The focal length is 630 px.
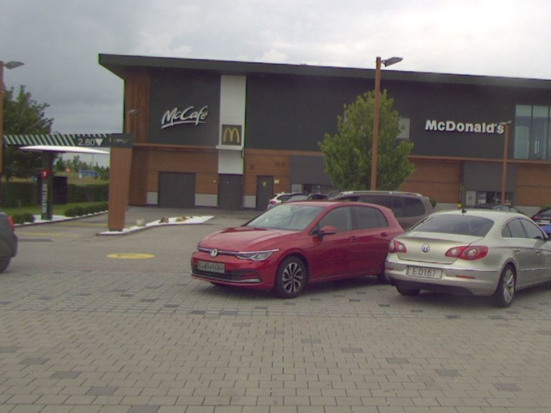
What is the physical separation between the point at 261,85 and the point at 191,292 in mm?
33805

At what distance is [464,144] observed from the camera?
138 feet

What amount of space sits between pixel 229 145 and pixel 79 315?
110ft

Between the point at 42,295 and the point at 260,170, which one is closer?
the point at 42,295

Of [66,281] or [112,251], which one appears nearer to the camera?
[66,281]

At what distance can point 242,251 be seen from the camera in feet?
30.5

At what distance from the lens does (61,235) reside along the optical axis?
66.7 ft

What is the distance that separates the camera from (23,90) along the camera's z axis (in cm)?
3802

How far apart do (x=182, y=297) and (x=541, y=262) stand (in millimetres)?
5817

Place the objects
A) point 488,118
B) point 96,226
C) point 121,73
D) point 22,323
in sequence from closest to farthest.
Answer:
point 22,323 → point 96,226 → point 488,118 → point 121,73

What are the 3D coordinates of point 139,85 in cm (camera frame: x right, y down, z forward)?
(-869, -758, 4235)

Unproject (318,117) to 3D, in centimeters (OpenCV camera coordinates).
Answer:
(294, -572, 4230)

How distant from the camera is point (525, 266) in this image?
9494 millimetres

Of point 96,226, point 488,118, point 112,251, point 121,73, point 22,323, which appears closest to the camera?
point 22,323

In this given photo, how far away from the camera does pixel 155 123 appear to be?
139 ft

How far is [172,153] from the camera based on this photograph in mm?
42515

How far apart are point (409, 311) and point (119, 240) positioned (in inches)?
464

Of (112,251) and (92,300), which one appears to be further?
(112,251)

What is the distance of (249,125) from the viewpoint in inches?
1668

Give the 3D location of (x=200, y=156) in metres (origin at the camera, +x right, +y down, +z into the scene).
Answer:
(-4.79, -3.16, 42.50)

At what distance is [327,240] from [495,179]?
1343 inches

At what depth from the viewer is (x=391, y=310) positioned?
27.6 feet

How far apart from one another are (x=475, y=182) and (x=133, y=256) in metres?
31.6
